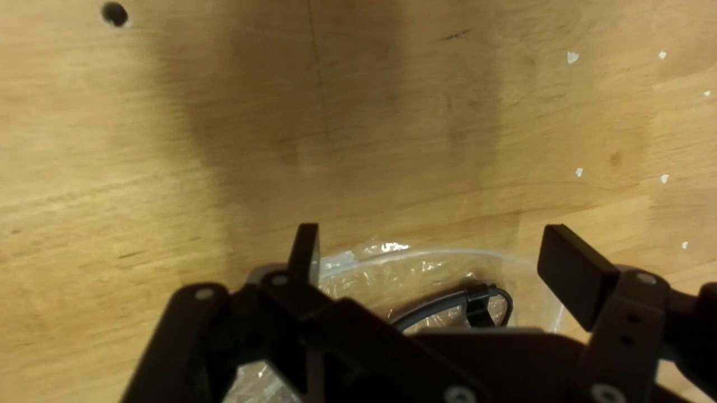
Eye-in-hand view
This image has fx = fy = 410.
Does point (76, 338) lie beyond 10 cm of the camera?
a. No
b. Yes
b. Yes
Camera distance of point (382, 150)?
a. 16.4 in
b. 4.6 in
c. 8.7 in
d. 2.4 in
c. 8.7 in
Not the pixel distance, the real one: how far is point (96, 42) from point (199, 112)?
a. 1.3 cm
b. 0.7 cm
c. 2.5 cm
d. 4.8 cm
d. 4.8 cm
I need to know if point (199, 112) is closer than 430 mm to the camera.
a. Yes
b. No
a. Yes
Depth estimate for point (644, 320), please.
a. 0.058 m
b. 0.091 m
b. 0.091 m
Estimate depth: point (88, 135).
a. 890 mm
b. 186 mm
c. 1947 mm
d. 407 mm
b. 186 mm
